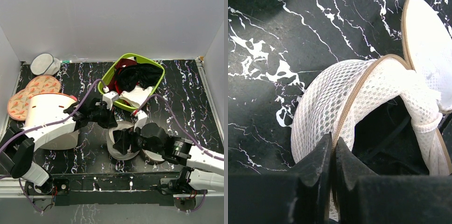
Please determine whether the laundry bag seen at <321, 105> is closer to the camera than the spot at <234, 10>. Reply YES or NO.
YES.
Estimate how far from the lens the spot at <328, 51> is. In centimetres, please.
24.6
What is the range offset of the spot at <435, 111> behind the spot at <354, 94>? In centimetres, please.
4.2
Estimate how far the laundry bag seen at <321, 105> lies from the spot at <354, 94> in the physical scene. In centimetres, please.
3.1
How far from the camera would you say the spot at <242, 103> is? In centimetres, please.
20.8
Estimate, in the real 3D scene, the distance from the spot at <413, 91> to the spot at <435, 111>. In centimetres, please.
3.1
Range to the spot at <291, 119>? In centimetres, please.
23.2
